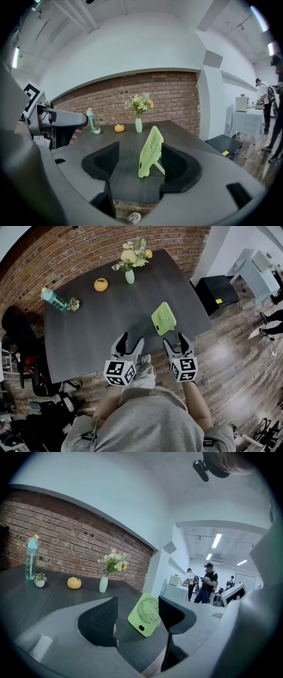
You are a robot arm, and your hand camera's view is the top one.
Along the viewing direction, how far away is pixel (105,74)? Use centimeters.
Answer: ~74.9 centimeters
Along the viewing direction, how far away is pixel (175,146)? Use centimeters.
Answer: ~31.3 centimeters
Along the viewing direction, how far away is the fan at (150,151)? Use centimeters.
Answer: ~17.3 centimeters
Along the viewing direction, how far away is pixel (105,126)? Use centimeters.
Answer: ~84.8 centimeters
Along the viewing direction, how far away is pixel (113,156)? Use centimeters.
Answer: ~7.0 centimeters
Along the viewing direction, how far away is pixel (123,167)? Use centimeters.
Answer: ~22.1 centimeters
